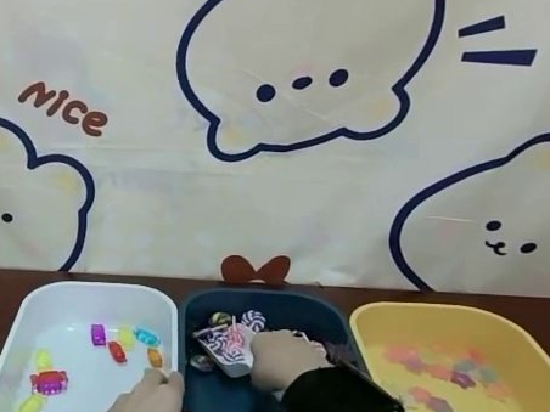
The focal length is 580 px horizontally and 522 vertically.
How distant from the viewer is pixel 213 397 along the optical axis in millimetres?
581

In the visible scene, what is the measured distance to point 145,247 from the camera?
0.749 metres

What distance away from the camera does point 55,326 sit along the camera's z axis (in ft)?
1.991

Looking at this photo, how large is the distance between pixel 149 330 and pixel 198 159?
238mm

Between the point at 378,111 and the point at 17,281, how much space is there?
0.513 m

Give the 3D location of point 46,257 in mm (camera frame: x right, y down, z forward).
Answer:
(-292, 74, 721)

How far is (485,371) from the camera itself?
671 millimetres

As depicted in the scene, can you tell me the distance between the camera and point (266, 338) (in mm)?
519

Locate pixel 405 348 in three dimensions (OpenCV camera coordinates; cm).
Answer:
(13.4, 17.0, 68.8)

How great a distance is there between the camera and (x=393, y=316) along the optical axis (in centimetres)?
68.3

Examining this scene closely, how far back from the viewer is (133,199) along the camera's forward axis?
728 mm

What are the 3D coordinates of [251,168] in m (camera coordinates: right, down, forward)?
(-0.029, -0.052, 0.746)

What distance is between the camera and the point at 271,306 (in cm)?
65.7

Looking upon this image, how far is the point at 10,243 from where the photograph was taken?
0.707m

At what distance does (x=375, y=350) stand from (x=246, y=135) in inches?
12.02
